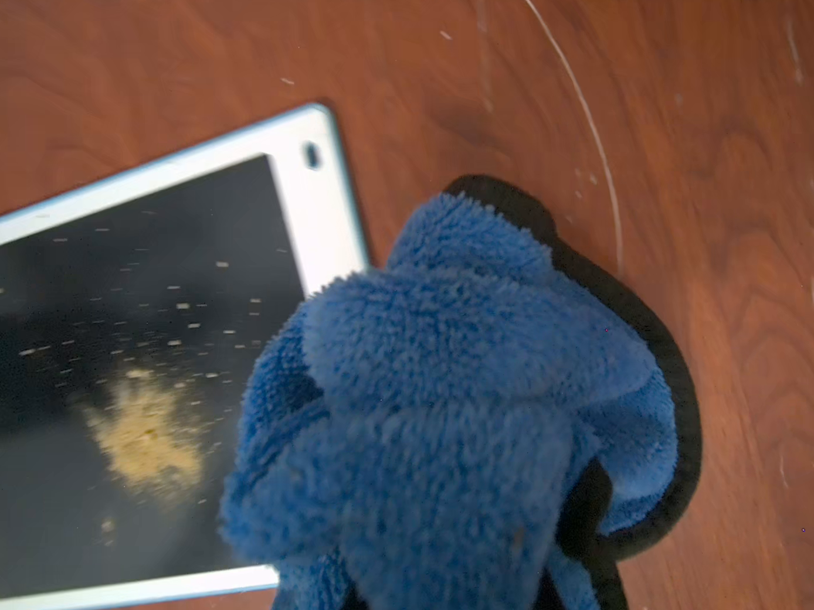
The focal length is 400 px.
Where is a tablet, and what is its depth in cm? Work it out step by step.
Position in the image: (99, 312)
Opposite edges: (114, 176), (167, 599)
Size in pixels = √((167 - 114)² + (599 - 176)²) = 426 px
True size ≈ 18.8 cm
Distance from the camera = focal length · true size / size in pixels = 400 · 18.8 / 426 = 17.7 cm
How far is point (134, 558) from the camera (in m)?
0.19
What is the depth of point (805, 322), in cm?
14.4
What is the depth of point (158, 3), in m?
0.16
